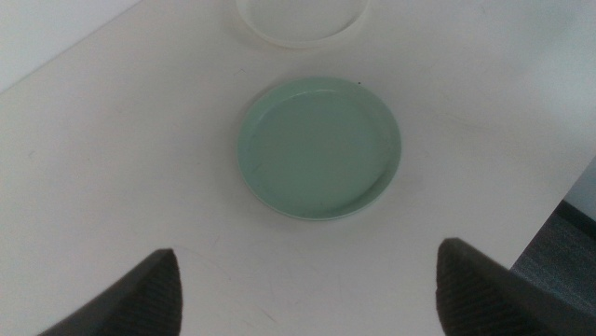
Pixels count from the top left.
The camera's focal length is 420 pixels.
<question>What lateral correction lines the TCP up with the mint green bowl at (x=319, y=144)?
A) left by 23 mm B) right by 23 mm</question>
<answer>B</answer>
<question>Quick one: depth of the mint green bowl at (x=319, y=144)?
A) 509 mm B) 4397 mm C) 1044 mm D) 2142 mm</question>
<answer>A</answer>
